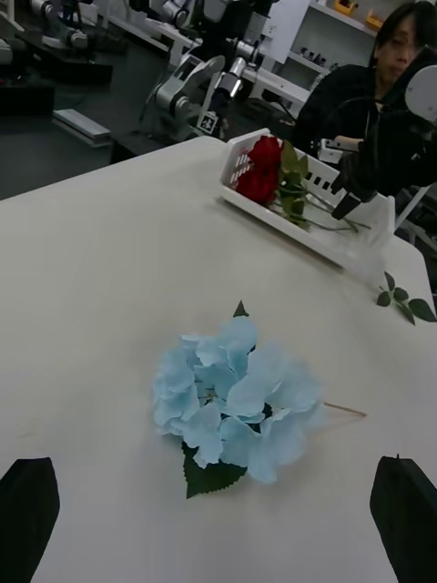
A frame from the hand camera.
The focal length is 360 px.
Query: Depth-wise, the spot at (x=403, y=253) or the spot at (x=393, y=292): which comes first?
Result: The nearer one is the spot at (x=393, y=292).
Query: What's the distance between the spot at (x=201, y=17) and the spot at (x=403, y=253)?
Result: About 184.9 cm.
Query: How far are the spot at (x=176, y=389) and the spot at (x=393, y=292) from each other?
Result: Roughly 57.3 cm in a straight line.
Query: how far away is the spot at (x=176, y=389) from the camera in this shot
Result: 31.1 cm, roughly.
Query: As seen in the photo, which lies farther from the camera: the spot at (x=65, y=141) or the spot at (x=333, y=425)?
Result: The spot at (x=65, y=141), I'd say.
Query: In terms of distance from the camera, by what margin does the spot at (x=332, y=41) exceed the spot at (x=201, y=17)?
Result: Around 255.4 cm deeper.
